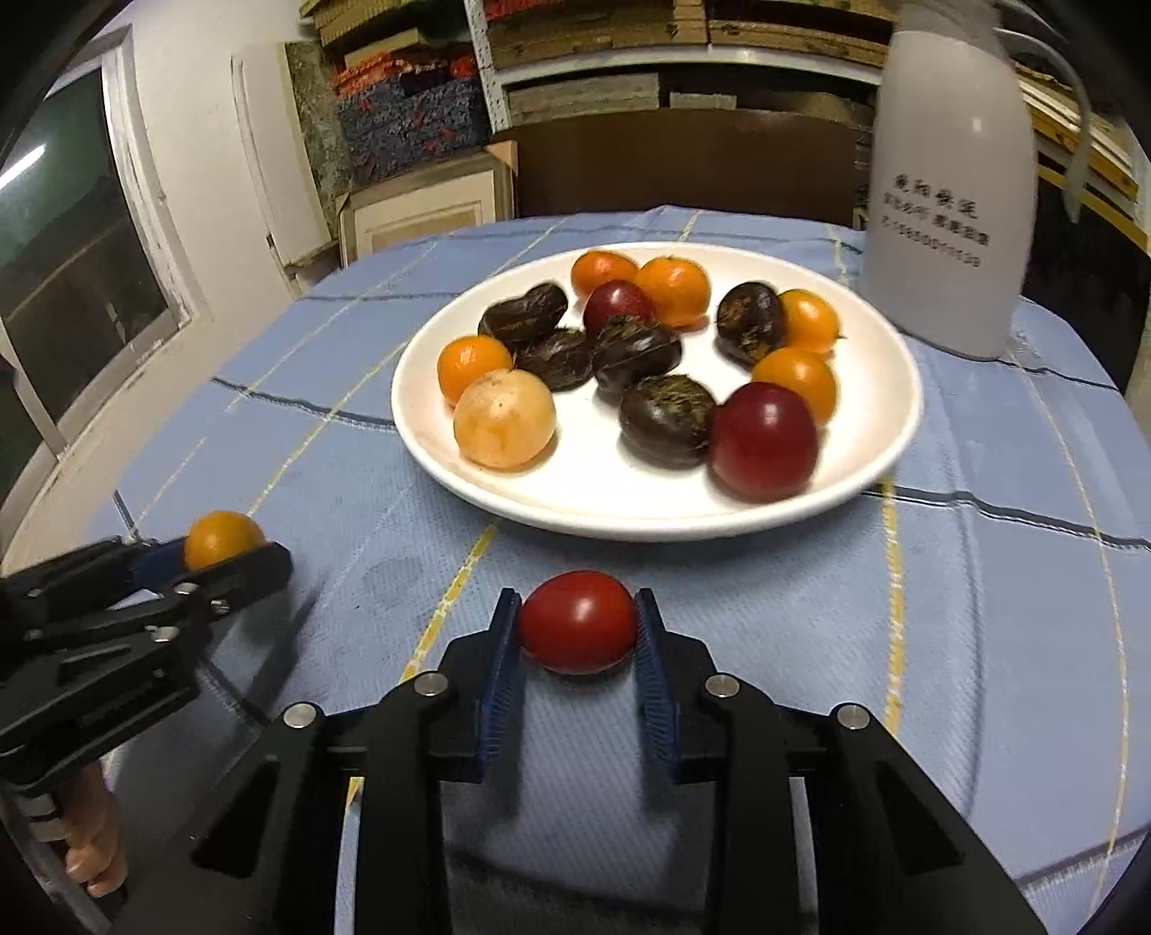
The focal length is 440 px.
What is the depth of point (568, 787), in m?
0.106
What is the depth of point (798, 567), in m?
0.142
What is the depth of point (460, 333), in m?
0.243
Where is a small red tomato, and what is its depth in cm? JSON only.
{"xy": [577, 621], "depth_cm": 10.4}
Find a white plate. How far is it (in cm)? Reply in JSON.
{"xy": [593, 488], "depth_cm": 17.0}
